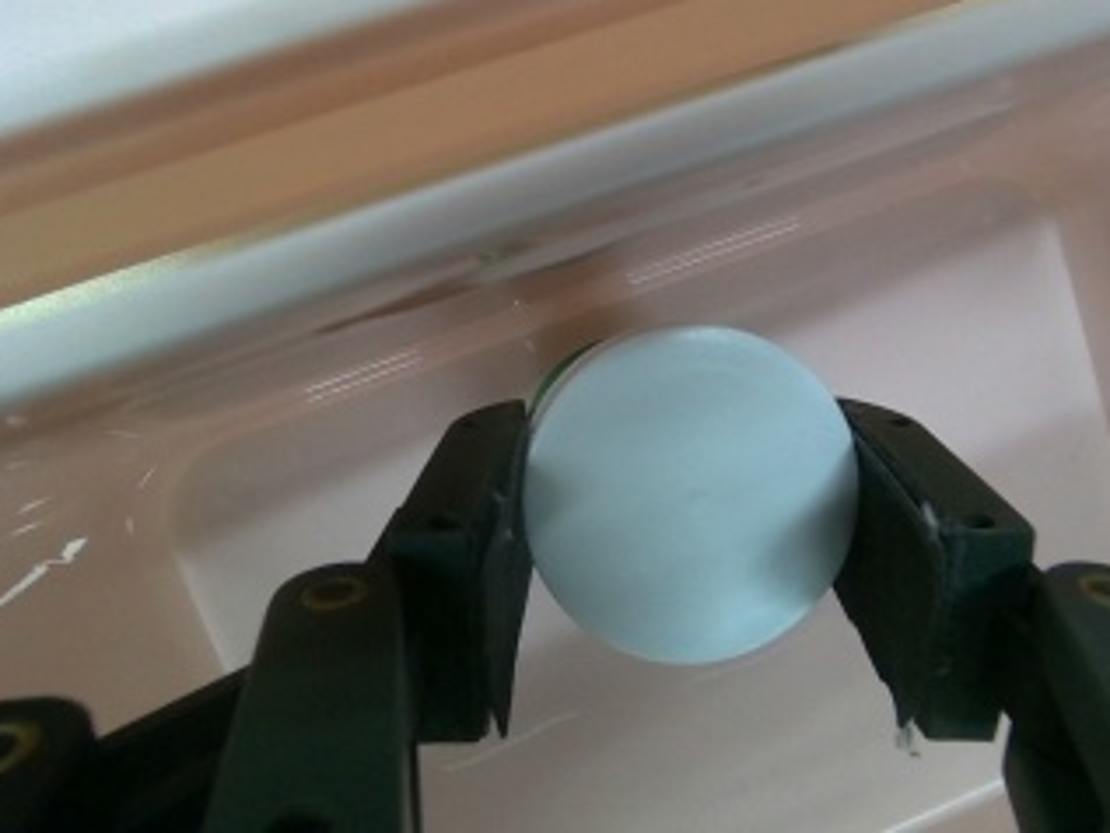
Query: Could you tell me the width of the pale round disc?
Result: 3.9 centimeters.
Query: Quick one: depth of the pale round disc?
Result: 8.9 centimeters.
